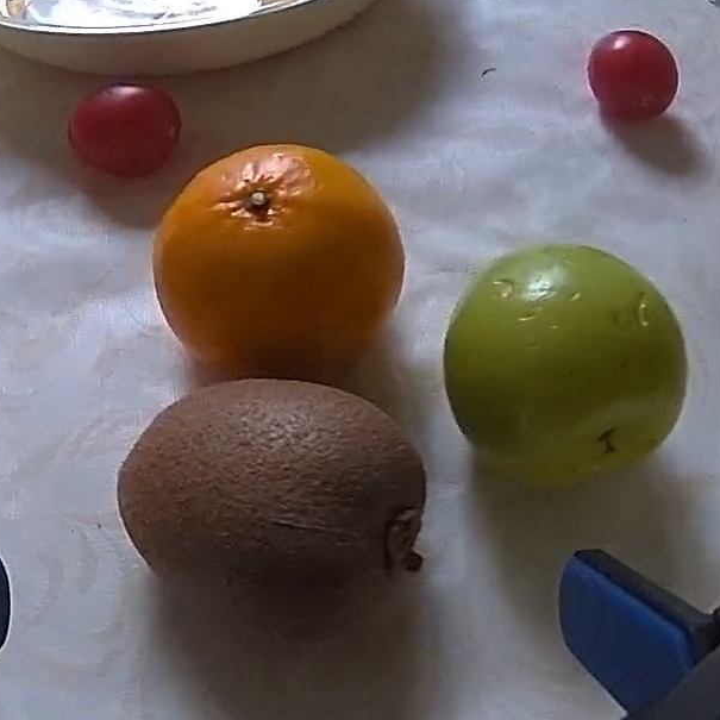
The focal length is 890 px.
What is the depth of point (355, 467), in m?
0.159
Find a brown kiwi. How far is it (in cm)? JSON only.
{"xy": [274, 490], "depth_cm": 15.5}
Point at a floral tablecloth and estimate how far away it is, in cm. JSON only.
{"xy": [29, 355], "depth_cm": 22.4}
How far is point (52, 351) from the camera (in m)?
0.224
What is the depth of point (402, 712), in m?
0.164
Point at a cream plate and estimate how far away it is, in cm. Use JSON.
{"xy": [196, 45], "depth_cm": 26.1}
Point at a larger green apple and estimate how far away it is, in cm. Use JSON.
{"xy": [564, 358], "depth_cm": 16.4}
